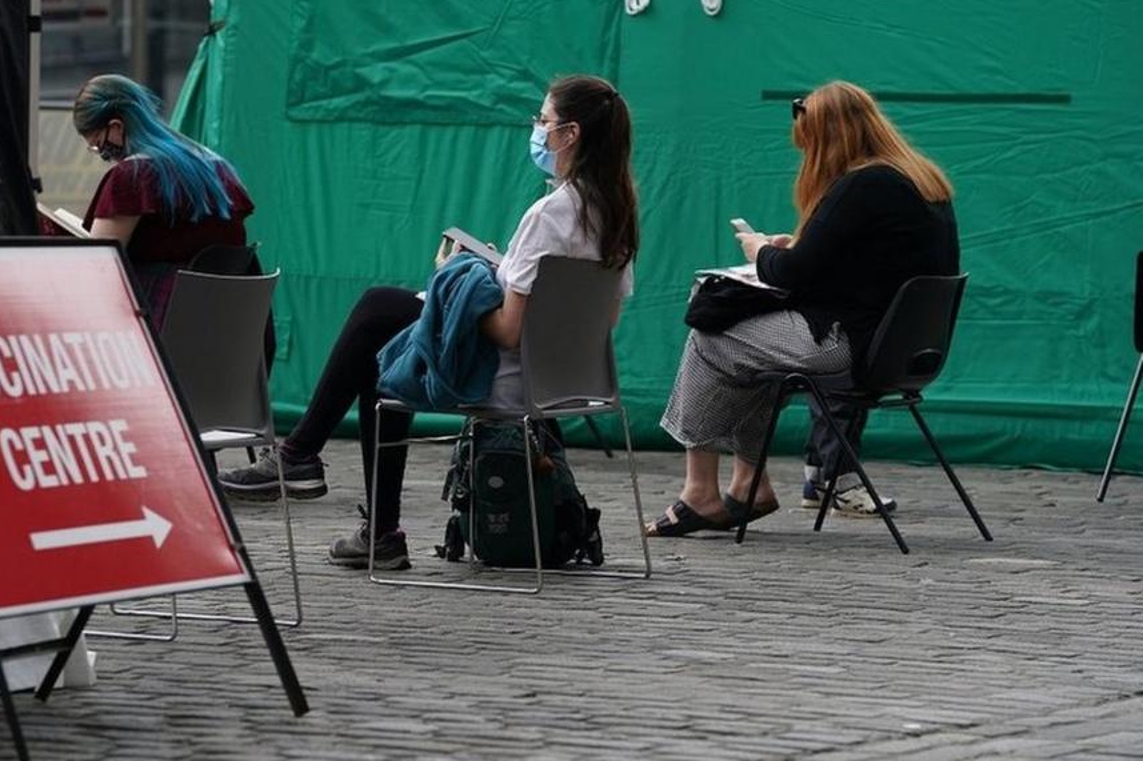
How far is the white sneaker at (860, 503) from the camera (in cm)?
1967.2
